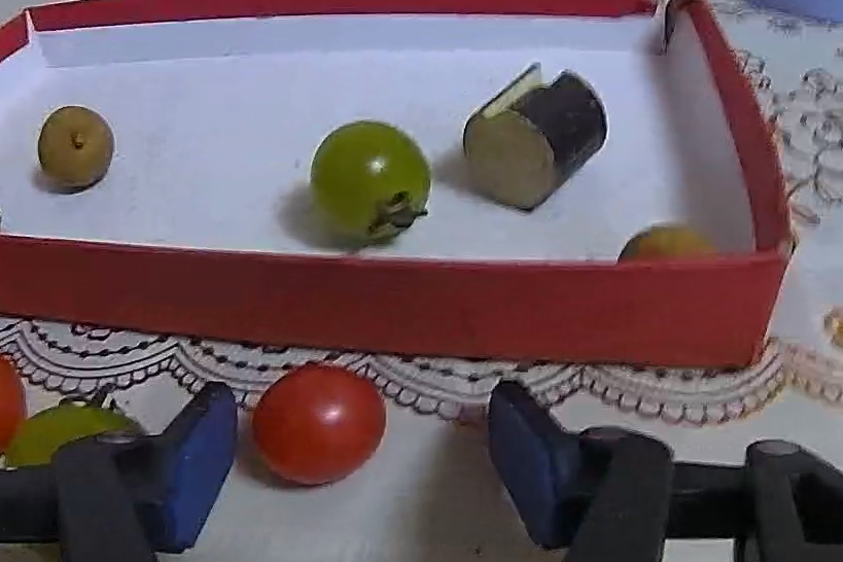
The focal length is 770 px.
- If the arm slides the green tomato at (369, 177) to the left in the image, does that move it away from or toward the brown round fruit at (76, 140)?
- toward
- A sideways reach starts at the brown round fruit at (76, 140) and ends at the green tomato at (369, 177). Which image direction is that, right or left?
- right
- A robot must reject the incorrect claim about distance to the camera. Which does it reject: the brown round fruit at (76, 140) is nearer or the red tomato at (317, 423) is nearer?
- the brown round fruit is nearer
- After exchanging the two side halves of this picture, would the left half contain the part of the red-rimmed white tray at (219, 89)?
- no
